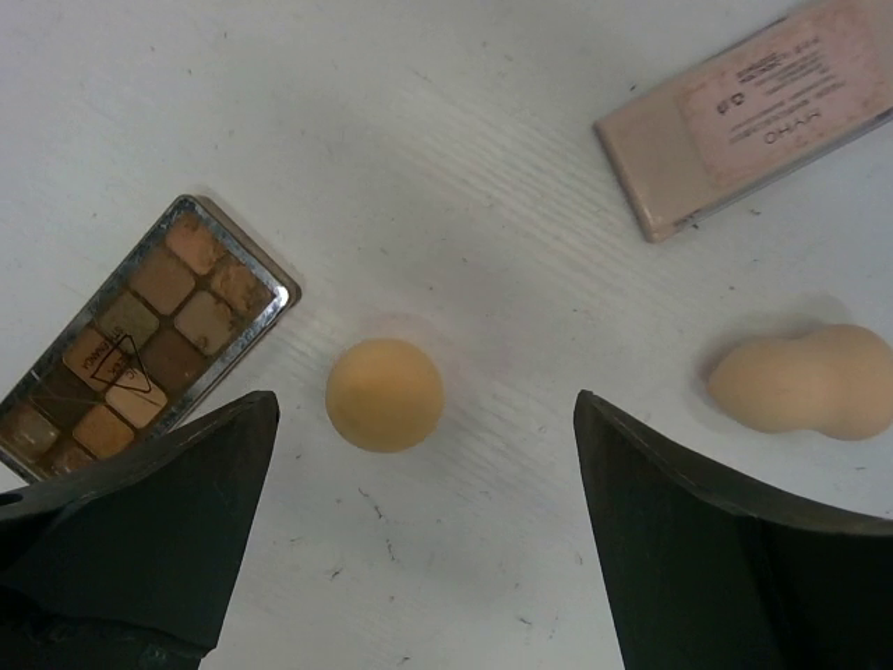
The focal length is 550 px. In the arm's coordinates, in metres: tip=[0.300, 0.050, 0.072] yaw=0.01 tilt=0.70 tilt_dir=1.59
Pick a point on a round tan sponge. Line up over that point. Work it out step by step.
Round tan sponge: at (384, 395)
Where the gripper would land: (428, 374)
Gap right in the image ≈ -0.014 m
Gap up in the image ≈ -0.005 m
Image right, in the arm's axes = (cos(yaw), sin(yaw)) = (cos(0.01), sin(0.01)) = (1.000, 0.010)
Image up, in the arm's axes = (-sin(yaw), cos(yaw)) = (-0.010, 1.000)
Move = gap right * image right + gap up * image up = -0.014 * (1.000, 0.010) + (-0.005) * (-0.010, 1.000) = (-0.014, -0.005) m
New position = tip + move = (0.300, 0.050) + (-0.014, -0.005) = (0.286, 0.045) m
Length of the move = sqrt((-0.014)^2 + (-0.005)^2) = 0.015 m
Lined up before moving (within 0.02 m)? 0.015 < 0.02, so yes
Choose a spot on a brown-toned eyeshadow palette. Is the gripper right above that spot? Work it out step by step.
Brown-toned eyeshadow palette: at (141, 337)
Where the gripper would land: (428, 374)
Gap right in the image ≈ -0.108 m
Gap up in the image ≈ 0.008 m
Image right, in the arm's axes = (cos(yaw), sin(yaw)) = (cos(0.01), sin(0.01)) = (1.000, 0.010)
Image up, in the arm's axes = (-sin(yaw), cos(yaw)) = (-0.010, 1.000)
Move = gap right * image right + gap up * image up = -0.108 * (1.000, 0.010) + 0.008 * (-0.010, 1.000) = (-0.108, 0.007) m
New position = tip + move = (0.300, 0.050) + (-0.108, 0.007) = (0.192, 0.057) m
Length of the move = sqrt((-0.108)^2 + 0.007^2) = 0.108 m
Lined up (within 0.02 m)? 0.108 >= 0.02, so no
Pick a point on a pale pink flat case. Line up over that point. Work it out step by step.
Pale pink flat case: at (747, 113)
Where the gripper would land: (428, 374)
Gap right in the image ≈ 0.103 m
Gap up in the image ≈ 0.087 m
Image right, in the arm's axes = (cos(yaw), sin(yaw)) = (cos(0.01), sin(0.01)) = (1.000, 0.010)
Image up, in the arm's axes = (-sin(yaw), cos(yaw)) = (-0.010, 1.000)
Move = gap right * image right + gap up * image up = 0.103 * (1.000, 0.010) + 0.087 * (-0.010, 1.000) = (0.102, 0.088) m
New position = tip + move = (0.300, 0.050) + (0.102, 0.088) = (0.402, 0.138) m
Length of the move = sqrt(0.102^2 + 0.088^2) = 0.135 m
Lined up before moving (within 0.02 m)? 0.135 >= 0.02, so no
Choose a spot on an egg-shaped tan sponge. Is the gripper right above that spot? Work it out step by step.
Egg-shaped tan sponge: at (816, 381)
Where the gripper would land: (428, 374)
Gap right in the image ≈ 0.126 m
Gap up in the image ≈ 0.001 m
Image right, in the arm's axes = (cos(yaw), sin(yaw)) = (cos(0.01), sin(0.01)) = (1.000, 0.010)
Image up, in the arm's axes = (-sin(yaw), cos(yaw)) = (-0.010, 1.000)
Move = gap right * image right + gap up * image up = 0.126 * (1.000, 0.010) + 0.001 * (-0.010, 1.000) = (0.126, 0.002) m
New position = tip + move = (0.300, 0.050) + (0.126, 0.002) = (0.426, 0.052) m
Length of the move = sqrt(0.126^2 + 0.002^2) = 0.126 m
Lined up (within 0.02 m)? 0.126 >= 0.02, so no
